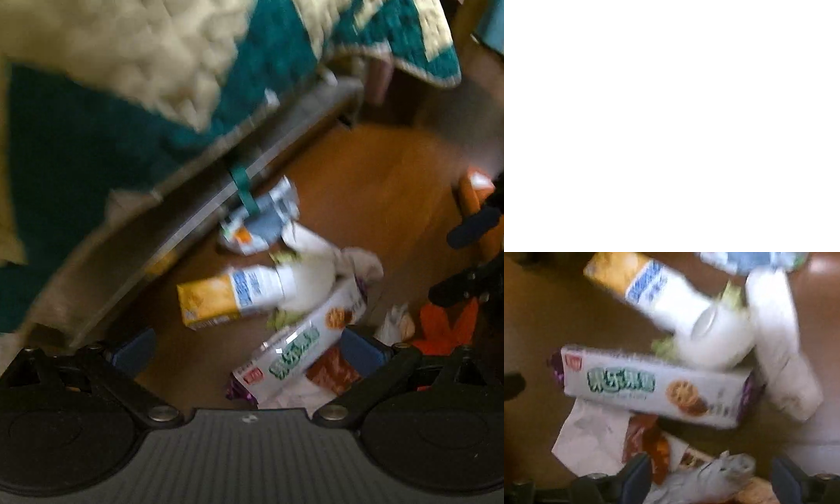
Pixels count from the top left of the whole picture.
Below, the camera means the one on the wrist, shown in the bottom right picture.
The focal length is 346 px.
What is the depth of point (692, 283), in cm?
34.4
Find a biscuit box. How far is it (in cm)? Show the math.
Position in the image: (655, 387)
Edges: (654, 414), (661, 360)
Size in the image = √((661 − 654)² + (414 − 360)²) = 54 px
Physical size ≈ 4.6 cm
Depth = focal length × physical size ÷ size in the image = 346 × 4.6 ÷ 54 = 29.5 cm
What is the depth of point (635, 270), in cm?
30.1
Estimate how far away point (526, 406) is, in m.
0.368
